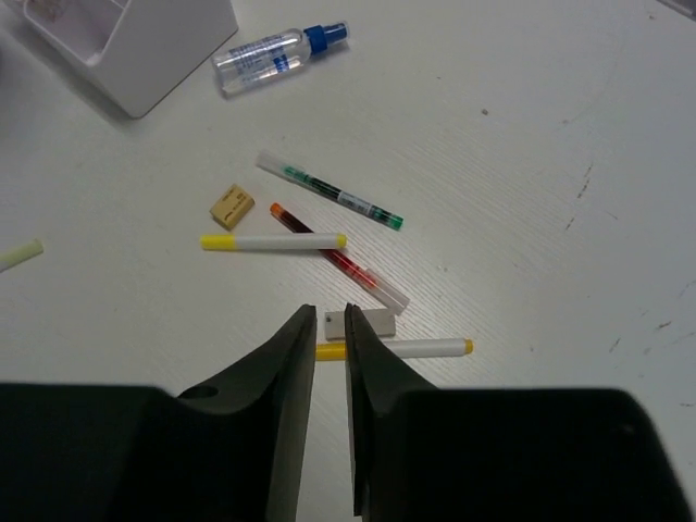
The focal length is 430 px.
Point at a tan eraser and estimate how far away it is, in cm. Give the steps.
Position in the image: (235, 201)
Endpoints: (217, 222), (246, 193)
Apparent size = sqrt((246 - 217)**2 + (222 - 193)**2) = 41 px
Actual size ~ 3.4 cm
Distance from the camera = focal length * actual size / apparent size = 430 * 3.4 / 41 = 35.7 cm
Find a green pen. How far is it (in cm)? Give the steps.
Position in the image: (266, 162)
Endpoints: (257, 157), (400, 226)
Apparent size = sqrt((400 - 257)**2 + (226 - 157)**2) = 159 px
Actual size ~ 14.2 cm
Distance from the camera = focal length * actual size / apparent size = 430 * 14.2 / 159 = 38.4 cm
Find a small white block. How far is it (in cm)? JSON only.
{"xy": [381, 318], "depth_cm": 33.2}
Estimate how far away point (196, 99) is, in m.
0.405
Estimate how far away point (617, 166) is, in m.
0.375
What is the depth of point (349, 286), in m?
0.351
